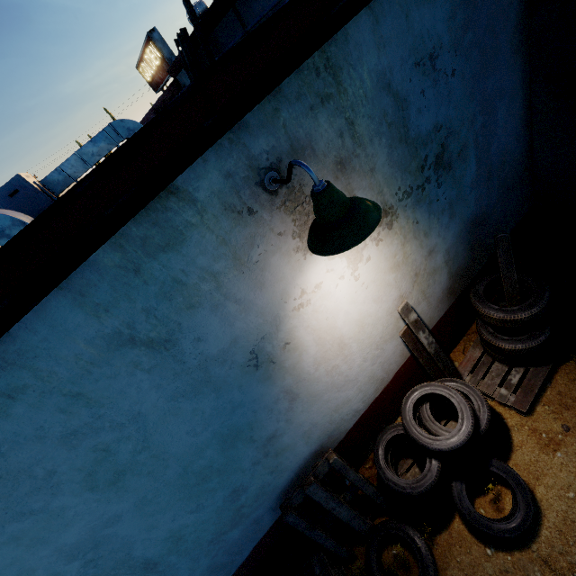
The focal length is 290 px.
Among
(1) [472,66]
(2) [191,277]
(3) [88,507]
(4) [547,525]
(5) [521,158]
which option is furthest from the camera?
(5) [521,158]

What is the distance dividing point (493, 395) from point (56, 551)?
4.32m

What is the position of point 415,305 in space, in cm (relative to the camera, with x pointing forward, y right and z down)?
(326, 144, 20)

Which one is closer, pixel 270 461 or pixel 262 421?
pixel 262 421

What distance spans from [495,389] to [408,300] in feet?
5.33

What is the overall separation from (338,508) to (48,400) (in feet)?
9.73

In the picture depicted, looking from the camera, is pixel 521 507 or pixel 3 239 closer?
pixel 521 507

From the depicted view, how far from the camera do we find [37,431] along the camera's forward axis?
1646 mm

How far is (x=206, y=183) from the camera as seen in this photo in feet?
5.53

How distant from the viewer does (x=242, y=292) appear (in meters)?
2.04

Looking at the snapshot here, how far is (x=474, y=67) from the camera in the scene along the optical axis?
2523mm

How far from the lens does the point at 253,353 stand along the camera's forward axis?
227cm

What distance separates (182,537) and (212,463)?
781 millimetres

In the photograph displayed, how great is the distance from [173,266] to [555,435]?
4110mm

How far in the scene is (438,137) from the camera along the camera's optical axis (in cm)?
257

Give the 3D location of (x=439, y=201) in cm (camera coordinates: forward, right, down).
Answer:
(287, 151, -87)

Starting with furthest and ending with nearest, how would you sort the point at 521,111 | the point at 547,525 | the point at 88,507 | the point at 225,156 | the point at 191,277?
the point at 521,111 > the point at 547,525 > the point at 88,507 > the point at 191,277 > the point at 225,156

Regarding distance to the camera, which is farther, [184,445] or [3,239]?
[3,239]

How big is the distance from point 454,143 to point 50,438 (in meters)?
3.85

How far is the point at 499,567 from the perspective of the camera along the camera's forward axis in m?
2.70

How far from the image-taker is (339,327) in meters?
2.71

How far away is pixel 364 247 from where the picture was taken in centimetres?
253

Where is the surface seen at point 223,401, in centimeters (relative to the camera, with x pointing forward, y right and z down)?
(228, -51, 90)
